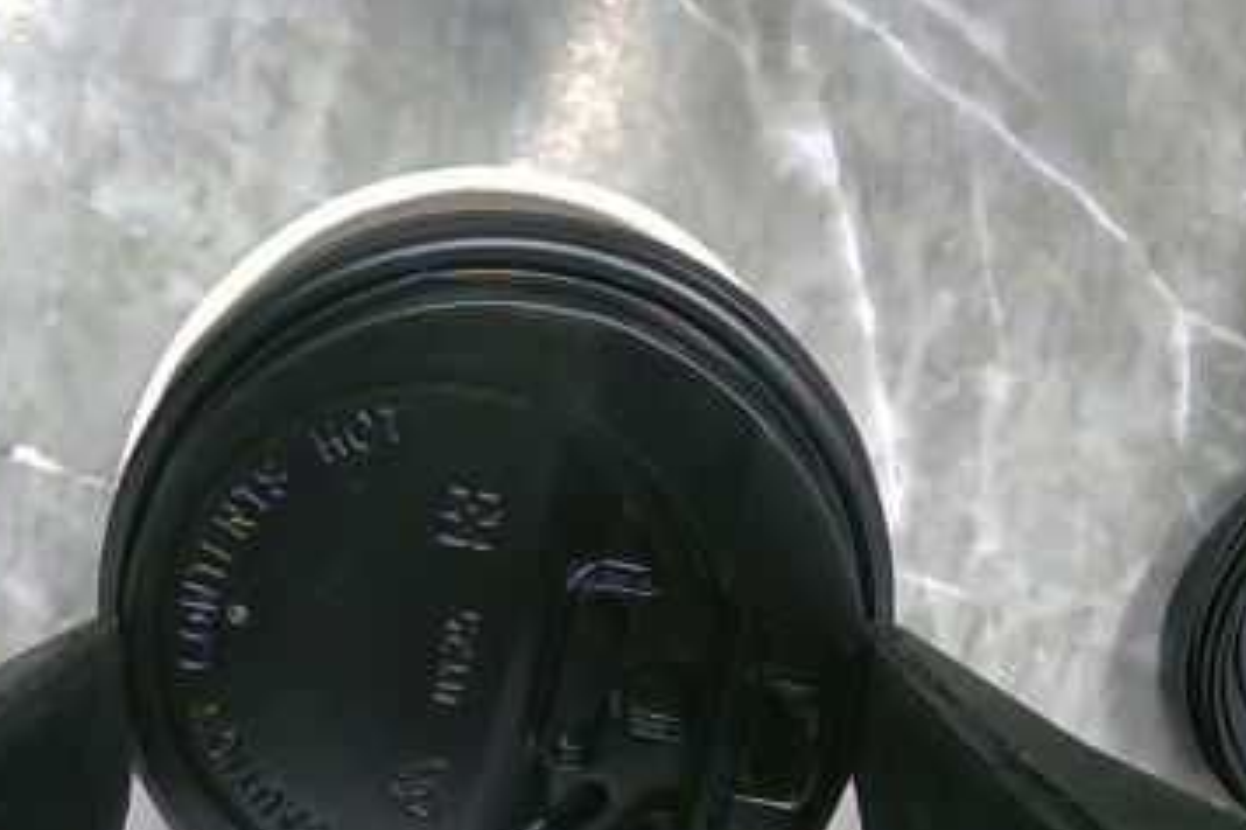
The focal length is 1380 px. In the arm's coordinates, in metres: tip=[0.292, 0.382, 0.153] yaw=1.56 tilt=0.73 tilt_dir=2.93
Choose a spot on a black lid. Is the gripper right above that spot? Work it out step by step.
Black lid: at (491, 583)
Spot straight below the gripper: (488, 657)
Error right in the image ≈ 0.000 m
Error up in the image ≈ 0.009 m
Image right, in the arm's axes = (cos(yaw), sin(yaw)) = (cos(1.56), sin(1.56)) = (0.011, 1.000)
Image up, in the arm's axes = (-sin(yaw), cos(yaw)) = (-1.000, 0.011)
Move = error right · image right + error up · image up = 0.000 · (0.011, 1.000) + 0.009 · (-1.000, 0.011) = (-0.009, 0.000) m
Goal = tip + move = (0.292, 0.382) + (-0.009, 0.000) = (0.283, 0.382) m
Length of the move = √((-0.009)² + 0.000²) = 0.009 m
Lined up (within 0.02 m)? 0.009 < 0.02, so yes
